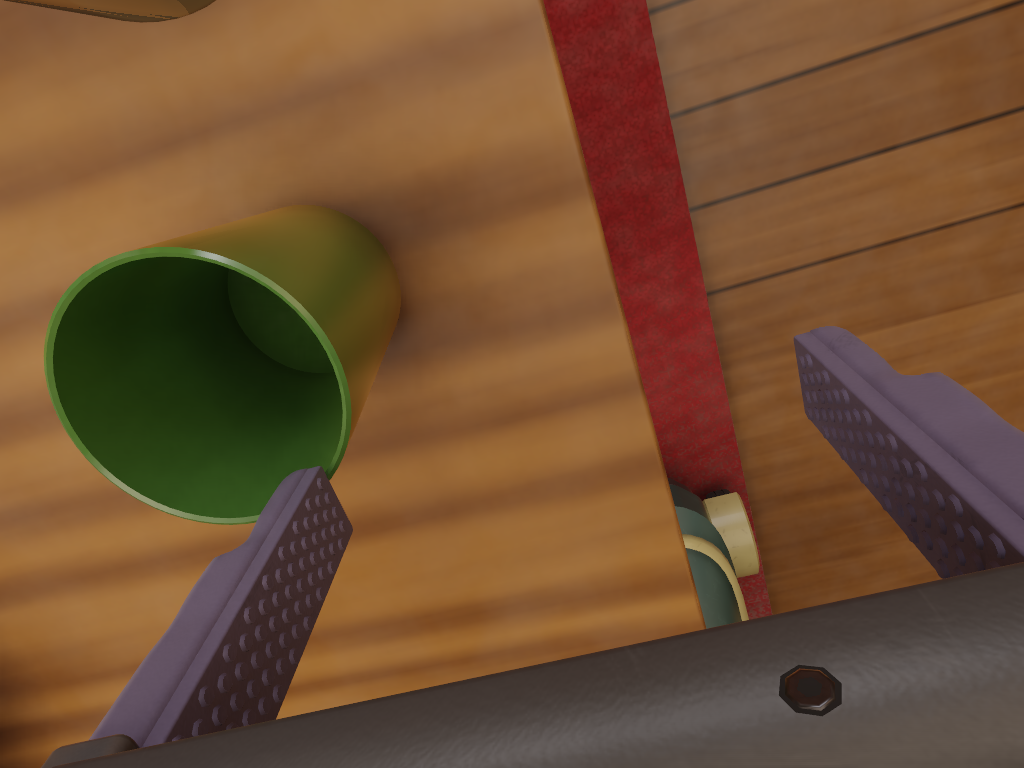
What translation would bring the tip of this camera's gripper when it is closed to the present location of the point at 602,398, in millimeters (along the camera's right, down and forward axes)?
(24, -7, 94)

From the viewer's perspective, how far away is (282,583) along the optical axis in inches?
5.00

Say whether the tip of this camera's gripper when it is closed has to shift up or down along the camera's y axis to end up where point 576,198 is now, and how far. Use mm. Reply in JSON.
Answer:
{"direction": "up", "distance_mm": 74}

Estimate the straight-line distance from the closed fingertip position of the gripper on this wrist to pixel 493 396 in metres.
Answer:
0.097

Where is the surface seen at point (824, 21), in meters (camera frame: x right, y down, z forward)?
(0.398, -0.462, 0.833)

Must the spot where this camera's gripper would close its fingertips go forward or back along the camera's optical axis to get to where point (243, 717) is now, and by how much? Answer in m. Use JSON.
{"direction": "back", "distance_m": 0.046}

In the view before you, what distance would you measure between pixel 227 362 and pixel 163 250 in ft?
0.278

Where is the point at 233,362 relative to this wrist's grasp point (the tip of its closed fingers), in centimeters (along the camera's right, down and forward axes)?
(-10.3, -2.0, 6.6)

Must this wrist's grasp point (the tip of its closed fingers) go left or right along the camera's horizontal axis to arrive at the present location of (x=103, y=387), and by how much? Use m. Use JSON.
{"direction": "left", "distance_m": 0.113}

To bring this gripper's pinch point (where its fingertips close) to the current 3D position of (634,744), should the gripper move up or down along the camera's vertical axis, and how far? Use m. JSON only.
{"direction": "down", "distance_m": 0.017}

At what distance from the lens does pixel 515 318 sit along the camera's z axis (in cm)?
23.4

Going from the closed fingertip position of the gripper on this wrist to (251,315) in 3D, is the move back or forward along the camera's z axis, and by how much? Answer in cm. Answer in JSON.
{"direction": "forward", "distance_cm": 7.6}

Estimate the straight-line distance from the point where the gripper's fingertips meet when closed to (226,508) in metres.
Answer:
0.086

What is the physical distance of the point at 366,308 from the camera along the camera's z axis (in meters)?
0.178

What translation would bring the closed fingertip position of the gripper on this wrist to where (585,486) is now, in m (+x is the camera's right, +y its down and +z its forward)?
(0.019, 0.028, 0.110)

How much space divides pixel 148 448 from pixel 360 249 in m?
0.081

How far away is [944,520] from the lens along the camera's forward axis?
0.091 m

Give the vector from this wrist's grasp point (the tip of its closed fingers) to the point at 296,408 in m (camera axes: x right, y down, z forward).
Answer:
(-0.080, -0.005, 0.061)

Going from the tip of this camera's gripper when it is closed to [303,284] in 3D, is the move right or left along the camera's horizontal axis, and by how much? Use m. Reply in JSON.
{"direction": "left", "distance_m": 0.057}

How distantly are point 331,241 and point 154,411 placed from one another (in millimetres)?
67
